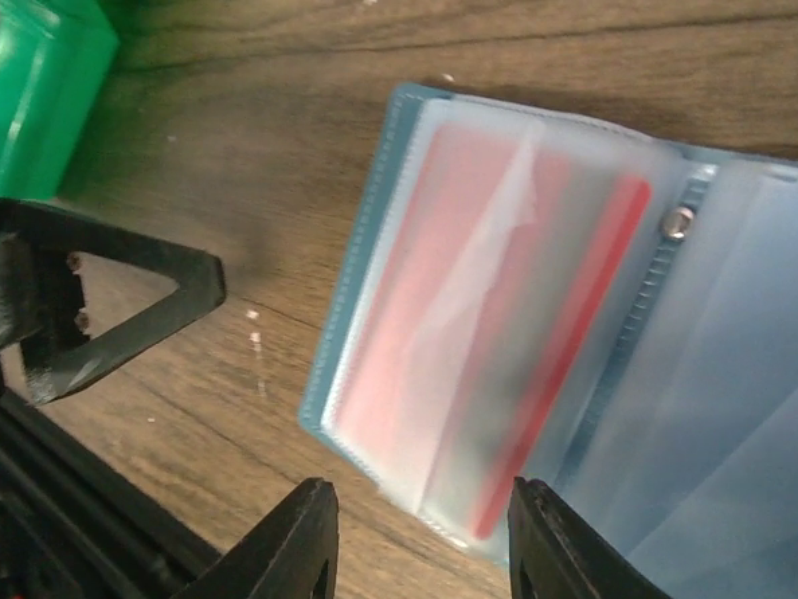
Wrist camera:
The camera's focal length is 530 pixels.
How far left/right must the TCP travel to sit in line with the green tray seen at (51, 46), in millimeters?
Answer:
149 millimeters left
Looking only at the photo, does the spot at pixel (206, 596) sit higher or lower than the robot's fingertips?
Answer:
lower
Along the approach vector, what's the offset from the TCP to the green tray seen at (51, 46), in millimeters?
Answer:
161 millimeters
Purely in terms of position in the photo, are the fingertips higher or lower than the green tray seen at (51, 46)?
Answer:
lower
